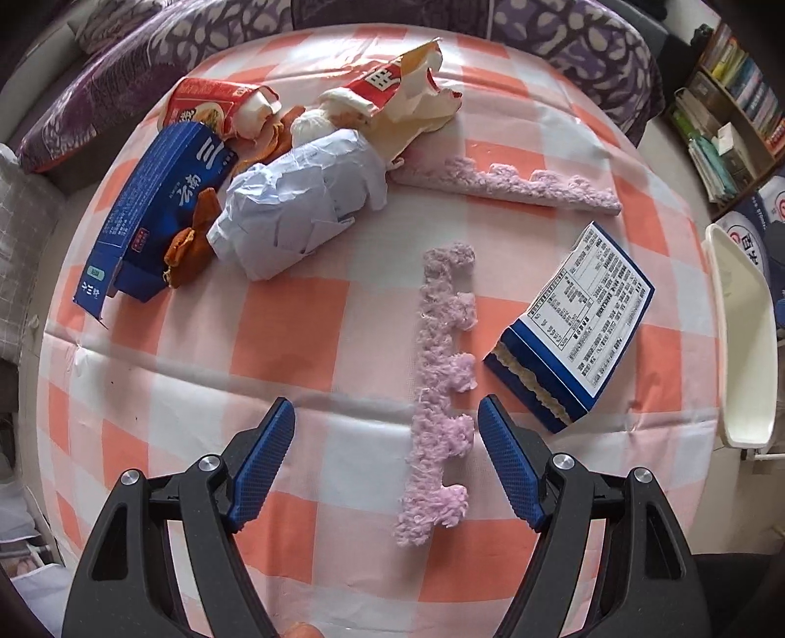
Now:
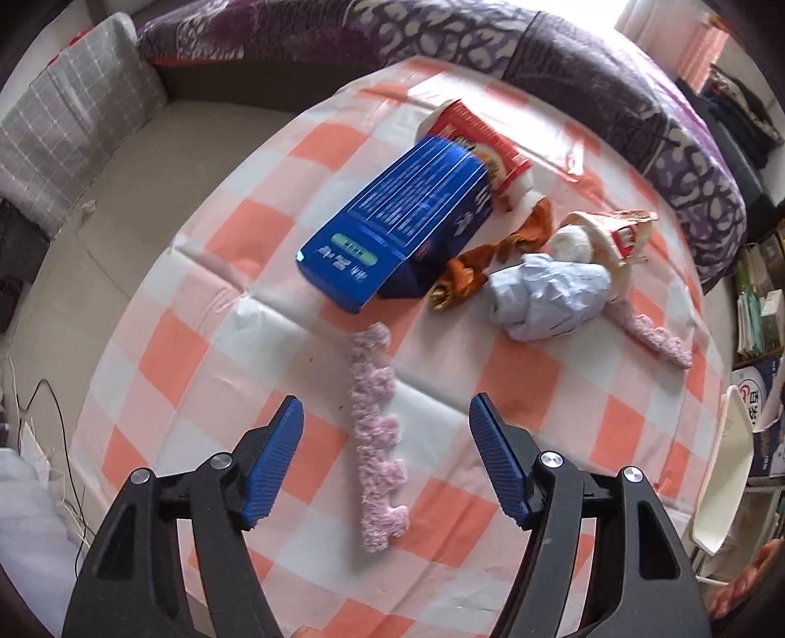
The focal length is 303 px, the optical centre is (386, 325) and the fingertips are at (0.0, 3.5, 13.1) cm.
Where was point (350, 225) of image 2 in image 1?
[95, 253]
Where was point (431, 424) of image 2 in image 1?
[199, 413]
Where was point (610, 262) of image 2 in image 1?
[363, 119]
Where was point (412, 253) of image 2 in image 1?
[126, 249]
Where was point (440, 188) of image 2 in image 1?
[153, 172]
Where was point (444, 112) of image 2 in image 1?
[172, 98]
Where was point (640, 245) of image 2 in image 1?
[414, 81]
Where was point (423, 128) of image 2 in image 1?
[160, 125]
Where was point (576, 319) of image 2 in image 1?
[304, 215]
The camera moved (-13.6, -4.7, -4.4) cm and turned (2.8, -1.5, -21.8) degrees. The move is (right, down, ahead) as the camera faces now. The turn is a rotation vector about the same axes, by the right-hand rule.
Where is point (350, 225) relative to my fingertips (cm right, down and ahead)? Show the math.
In image 1: (95, 253)
Lens distortion: too large to triangulate
Estimated depth: about 17.7 cm
Right of the camera: about -2.2 cm
Down from the camera: about -6.0 cm
Offset = (right, down, depth) - fingertips = (-2.2, -6.0, 17.7) - (0.0, 3.5, 13.1) = (-2.2, -9.5, 4.6) cm
Between the fingers? no
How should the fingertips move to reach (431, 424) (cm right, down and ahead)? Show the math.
In image 1: (199, 413)
Lens distortion: too large to triangulate
Estimated depth: about 18.0 cm
Right of the camera: about 2.8 cm
Down from the camera: about 6.2 cm
Offset = (right, down, depth) - fingertips = (2.8, 6.2, 18.0) - (0.0, 3.5, 13.1) = (2.8, 2.7, 4.9) cm
Between the fingers? no
